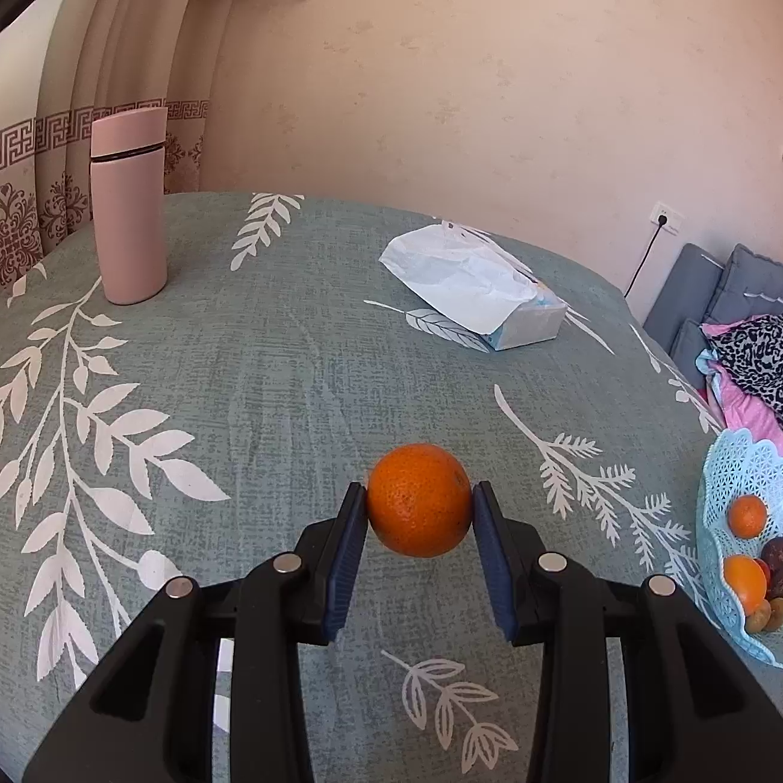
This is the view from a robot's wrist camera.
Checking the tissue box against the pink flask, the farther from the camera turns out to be the tissue box.
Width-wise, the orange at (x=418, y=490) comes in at 0.032 m.
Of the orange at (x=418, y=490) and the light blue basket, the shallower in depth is the orange.
